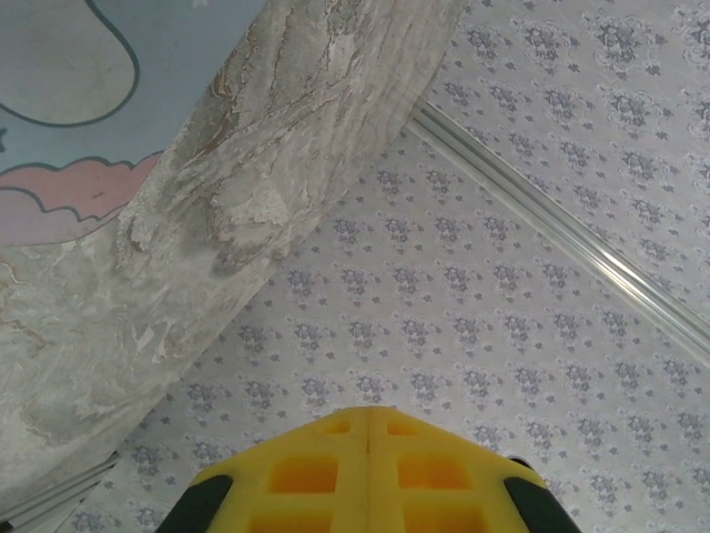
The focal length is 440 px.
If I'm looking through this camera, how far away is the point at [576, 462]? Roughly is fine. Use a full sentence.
The distance from the camera to the point at [576, 462] is 70 cm.

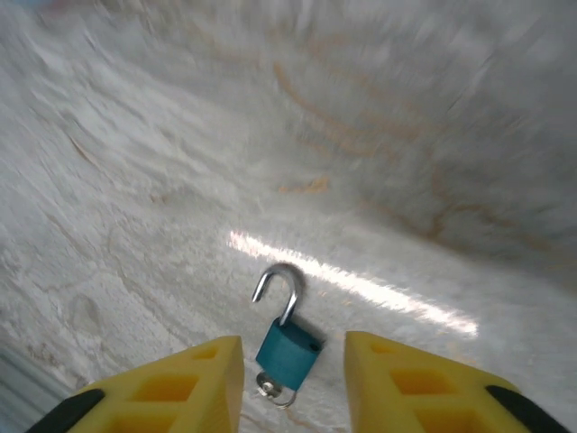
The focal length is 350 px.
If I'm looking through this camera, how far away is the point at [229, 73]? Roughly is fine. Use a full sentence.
The distance from the camera to the point at [229, 73] is 15 cm.

